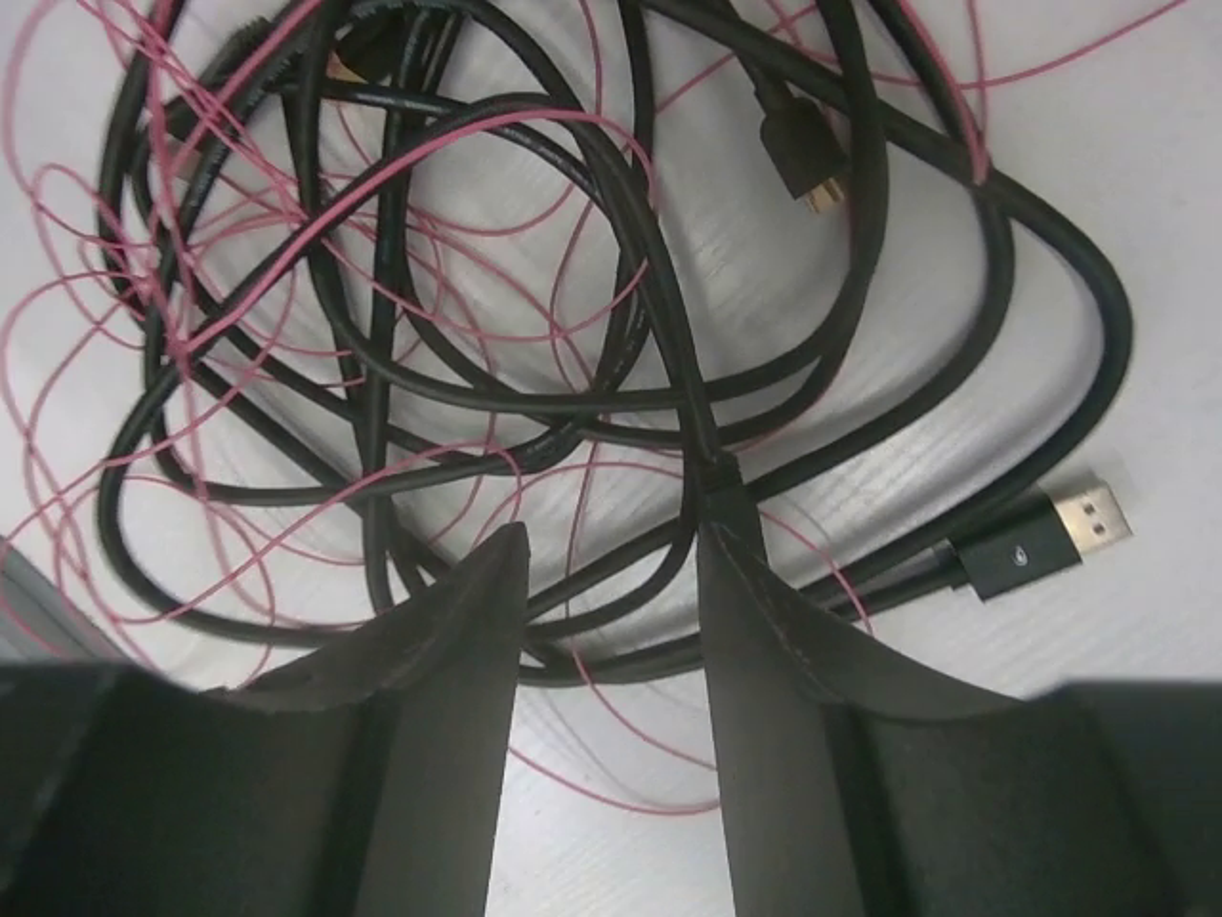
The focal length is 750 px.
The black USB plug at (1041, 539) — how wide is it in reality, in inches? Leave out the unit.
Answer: 0.7
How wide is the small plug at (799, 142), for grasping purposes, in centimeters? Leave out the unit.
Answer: 1.5
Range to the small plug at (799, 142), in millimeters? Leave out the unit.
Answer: 177
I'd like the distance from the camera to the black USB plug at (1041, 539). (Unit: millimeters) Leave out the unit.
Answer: 187
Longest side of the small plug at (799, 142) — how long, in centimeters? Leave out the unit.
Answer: 2.6
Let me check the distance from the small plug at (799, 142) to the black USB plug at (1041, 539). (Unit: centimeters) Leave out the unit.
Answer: 11.6
